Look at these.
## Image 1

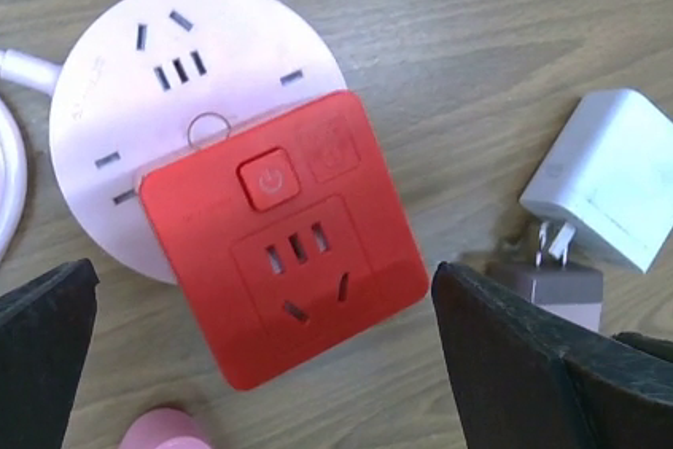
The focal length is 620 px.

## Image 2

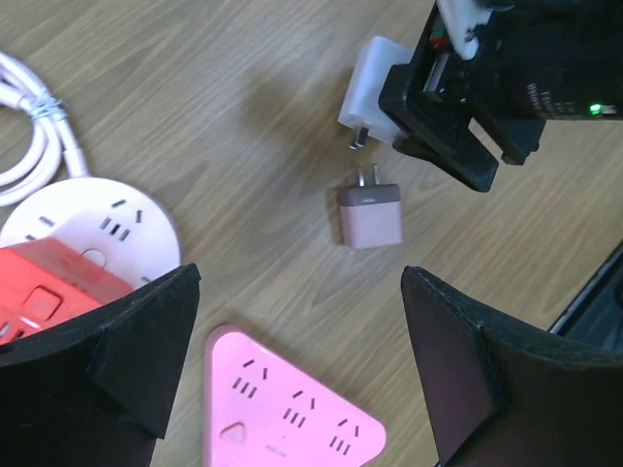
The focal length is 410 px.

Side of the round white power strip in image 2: left.
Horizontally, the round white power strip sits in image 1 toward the left.
